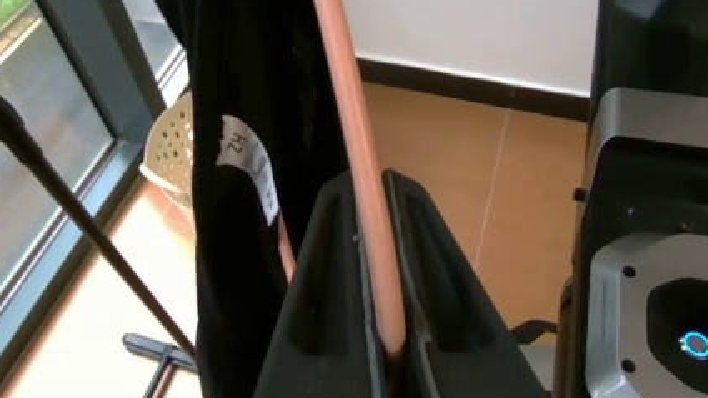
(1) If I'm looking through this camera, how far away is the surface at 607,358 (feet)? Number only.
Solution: 1.0
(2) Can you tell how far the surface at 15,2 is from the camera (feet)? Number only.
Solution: 3.7
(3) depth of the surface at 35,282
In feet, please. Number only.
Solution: 4.2
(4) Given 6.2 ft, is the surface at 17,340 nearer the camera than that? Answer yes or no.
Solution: yes
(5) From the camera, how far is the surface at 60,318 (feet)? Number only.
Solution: 4.2
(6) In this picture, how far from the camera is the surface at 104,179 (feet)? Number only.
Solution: 4.8
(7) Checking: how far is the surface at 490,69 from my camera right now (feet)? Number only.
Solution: 5.0
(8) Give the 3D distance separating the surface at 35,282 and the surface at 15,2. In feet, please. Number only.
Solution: 2.1
